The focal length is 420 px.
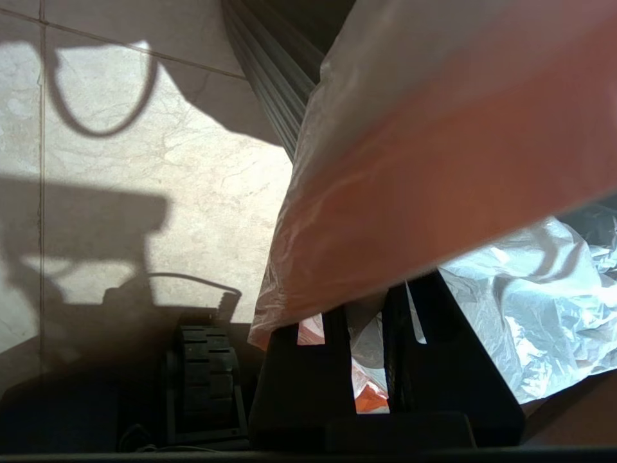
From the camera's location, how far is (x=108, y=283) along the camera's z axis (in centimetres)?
45.8

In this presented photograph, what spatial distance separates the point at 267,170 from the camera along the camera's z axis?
0.424 metres

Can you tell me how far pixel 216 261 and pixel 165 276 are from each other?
59 mm

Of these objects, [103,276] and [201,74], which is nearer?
[201,74]

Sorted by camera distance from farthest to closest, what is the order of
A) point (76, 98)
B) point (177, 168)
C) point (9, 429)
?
point (9, 429), point (177, 168), point (76, 98)

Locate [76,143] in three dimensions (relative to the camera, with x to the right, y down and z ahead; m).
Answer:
(-0.198, -0.075, 0.356)

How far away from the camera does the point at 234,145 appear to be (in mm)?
398

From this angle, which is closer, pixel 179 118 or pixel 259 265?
pixel 179 118

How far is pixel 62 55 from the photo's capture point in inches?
12.37

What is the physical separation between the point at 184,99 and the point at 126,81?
0.151ft

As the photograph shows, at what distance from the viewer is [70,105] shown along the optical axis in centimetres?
33.6

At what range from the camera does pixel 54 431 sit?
0.450 metres

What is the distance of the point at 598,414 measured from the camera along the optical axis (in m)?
1.005

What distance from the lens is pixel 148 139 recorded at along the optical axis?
37.2 centimetres

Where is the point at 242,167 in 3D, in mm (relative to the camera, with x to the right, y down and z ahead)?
(-66, -63, 415)

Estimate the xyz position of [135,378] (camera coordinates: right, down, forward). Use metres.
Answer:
(-0.232, 0.197, 0.557)

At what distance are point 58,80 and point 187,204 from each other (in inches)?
5.96

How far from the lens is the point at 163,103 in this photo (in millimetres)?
355

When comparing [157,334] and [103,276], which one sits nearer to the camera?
[103,276]

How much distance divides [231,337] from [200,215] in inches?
8.38

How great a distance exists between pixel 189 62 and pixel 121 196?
5.64 inches

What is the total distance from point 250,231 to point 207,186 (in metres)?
0.076

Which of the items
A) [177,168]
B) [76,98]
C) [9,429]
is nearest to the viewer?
[76,98]
